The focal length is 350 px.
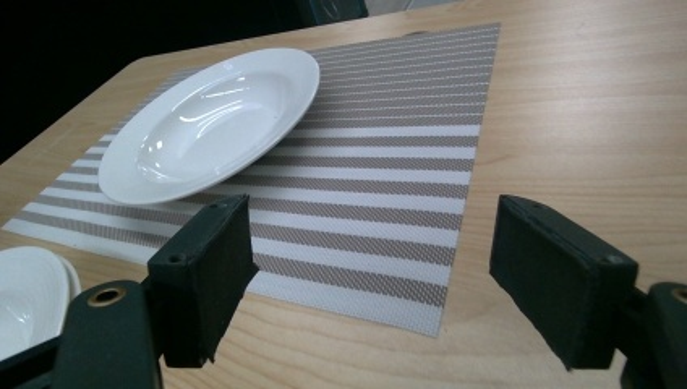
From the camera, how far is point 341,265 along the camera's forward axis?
204 millimetres

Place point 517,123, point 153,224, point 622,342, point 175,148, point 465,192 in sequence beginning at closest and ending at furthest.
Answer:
point 622,342 < point 465,192 < point 517,123 < point 153,224 < point 175,148

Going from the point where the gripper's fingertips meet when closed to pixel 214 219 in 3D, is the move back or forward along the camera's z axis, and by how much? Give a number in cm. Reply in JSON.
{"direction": "back", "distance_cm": 3.1}

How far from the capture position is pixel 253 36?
146.3cm

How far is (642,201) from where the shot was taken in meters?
0.173

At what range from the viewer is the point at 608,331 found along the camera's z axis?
65mm

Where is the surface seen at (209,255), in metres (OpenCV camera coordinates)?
(-0.027, 0.012, 0.072)

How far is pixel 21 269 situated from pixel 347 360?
20.8 centimetres

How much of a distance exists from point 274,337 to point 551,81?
0.826 ft

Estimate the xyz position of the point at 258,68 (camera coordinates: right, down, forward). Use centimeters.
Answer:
(-8.7, -12.9, 36.1)

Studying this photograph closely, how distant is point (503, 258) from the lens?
90 mm

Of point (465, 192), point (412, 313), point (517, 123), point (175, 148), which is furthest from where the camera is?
point (175, 148)

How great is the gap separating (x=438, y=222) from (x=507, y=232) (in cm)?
11.6

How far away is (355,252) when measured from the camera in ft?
0.680

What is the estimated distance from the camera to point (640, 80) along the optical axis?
0.225 meters

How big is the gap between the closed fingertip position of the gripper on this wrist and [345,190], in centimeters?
13.2

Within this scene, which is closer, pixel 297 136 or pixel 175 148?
pixel 297 136

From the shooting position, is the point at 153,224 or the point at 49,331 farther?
the point at 153,224

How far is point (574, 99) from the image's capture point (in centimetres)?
23.3

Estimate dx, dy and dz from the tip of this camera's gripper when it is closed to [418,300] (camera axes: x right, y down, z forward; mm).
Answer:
(29, 47, 63)

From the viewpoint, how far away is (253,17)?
4.638 ft

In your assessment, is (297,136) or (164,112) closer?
(297,136)

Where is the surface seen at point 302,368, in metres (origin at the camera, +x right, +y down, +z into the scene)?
(-0.020, 0.085, 0.171)

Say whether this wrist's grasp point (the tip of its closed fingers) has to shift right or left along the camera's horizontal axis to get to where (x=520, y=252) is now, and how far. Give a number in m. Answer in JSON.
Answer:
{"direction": "right", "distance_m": 0.033}

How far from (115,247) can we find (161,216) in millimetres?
42

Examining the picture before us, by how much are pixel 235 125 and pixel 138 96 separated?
260mm

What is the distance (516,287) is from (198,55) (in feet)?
1.920
